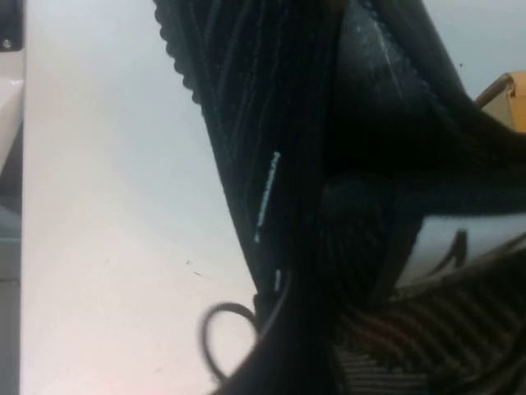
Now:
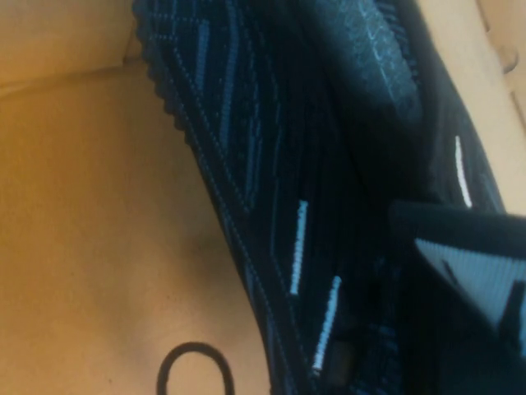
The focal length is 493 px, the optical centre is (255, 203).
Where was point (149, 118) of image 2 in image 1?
out of view
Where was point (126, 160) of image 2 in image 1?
out of view
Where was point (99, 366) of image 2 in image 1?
out of view
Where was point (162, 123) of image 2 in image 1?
out of view
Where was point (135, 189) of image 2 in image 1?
out of view
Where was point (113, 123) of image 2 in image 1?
out of view
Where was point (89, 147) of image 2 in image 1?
out of view
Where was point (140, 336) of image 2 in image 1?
out of view
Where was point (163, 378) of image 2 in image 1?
out of view
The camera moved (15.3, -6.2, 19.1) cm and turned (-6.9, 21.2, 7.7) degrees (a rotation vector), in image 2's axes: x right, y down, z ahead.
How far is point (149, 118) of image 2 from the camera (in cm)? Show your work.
In image 1: out of view, so can't triangulate
Depth ≈ 28.0 cm
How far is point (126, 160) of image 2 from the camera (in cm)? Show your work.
In image 1: out of view, so can't triangulate
Depth ≈ 27.2 cm
